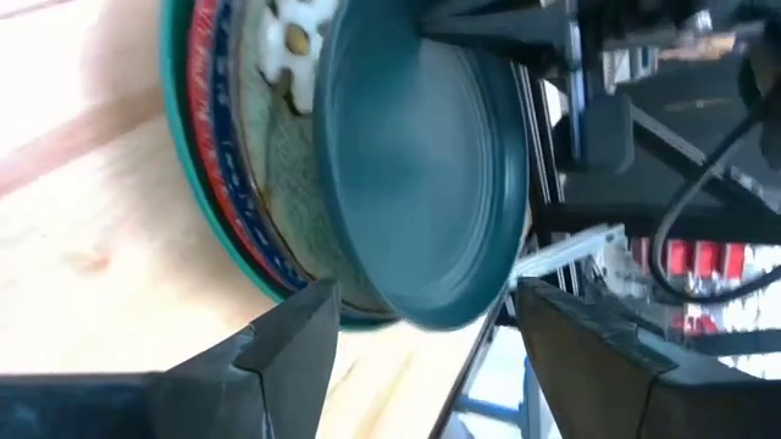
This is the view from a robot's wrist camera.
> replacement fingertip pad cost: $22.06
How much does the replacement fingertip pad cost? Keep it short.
$22.06
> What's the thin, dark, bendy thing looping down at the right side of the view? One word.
cable
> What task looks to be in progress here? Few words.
handling round dishware on a table
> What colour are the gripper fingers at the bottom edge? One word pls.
black
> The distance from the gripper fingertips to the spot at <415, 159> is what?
That's about 127 mm.
